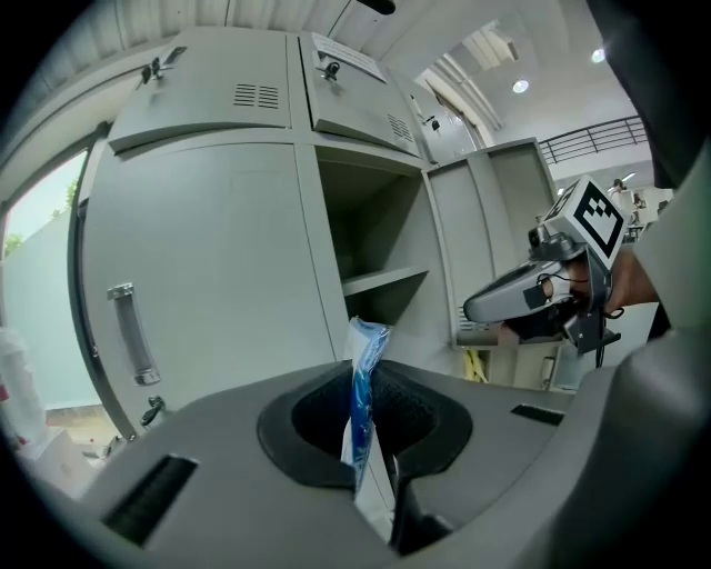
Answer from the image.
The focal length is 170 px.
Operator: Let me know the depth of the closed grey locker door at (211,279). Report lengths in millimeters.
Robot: Roughly 140 mm.
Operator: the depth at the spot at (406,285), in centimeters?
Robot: Approximately 47.8 cm.
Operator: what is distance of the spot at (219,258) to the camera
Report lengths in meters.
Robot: Roughly 0.145 m.
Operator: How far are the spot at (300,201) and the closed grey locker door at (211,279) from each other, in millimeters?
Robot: I'd say 134 mm.
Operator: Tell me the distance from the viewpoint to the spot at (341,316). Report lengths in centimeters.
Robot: 21.3 cm.
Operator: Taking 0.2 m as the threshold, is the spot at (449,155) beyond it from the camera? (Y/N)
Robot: Y
